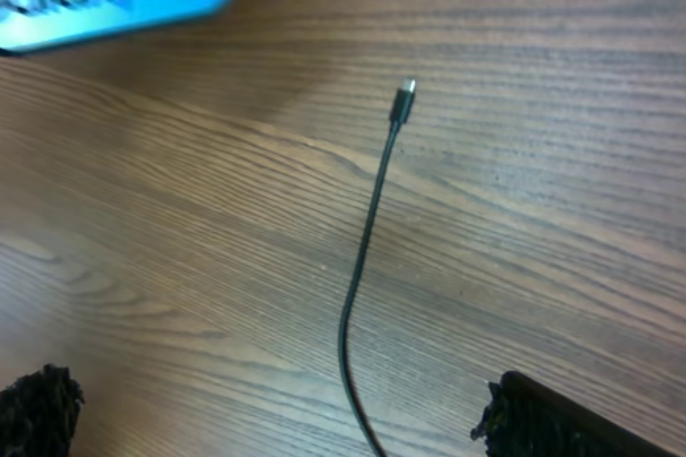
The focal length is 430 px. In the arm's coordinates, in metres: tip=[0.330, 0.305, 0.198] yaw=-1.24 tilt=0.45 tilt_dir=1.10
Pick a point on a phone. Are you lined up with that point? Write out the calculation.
Phone: at (17, 26)
Spot straight below the gripper: (389, 256)
Offset right in the picture ≈ -0.078 m
Offset up in the picture ≈ 0.088 m
Picture right, in the arm's axes = (cos(yaw), sin(yaw)) = (cos(-1.24), sin(-1.24)) = (0.325, -0.946)
Picture up, in the arm's axes = (-sin(yaw), cos(yaw)) = (0.946, 0.325)
Move = offset right × picture right + offset up × picture up = -0.078 × (0.325, -0.946) + 0.088 × (0.946, 0.325) = (0.058, 0.102) m
Goal = tip + move = (0.330, 0.305) + (0.058, 0.102) = (0.388, 0.407) m
Distance to move = √(0.058² + 0.102²) = 0.117 m
Lined up (within 0.02 m)? 0.117 ≥ 0.02, so no
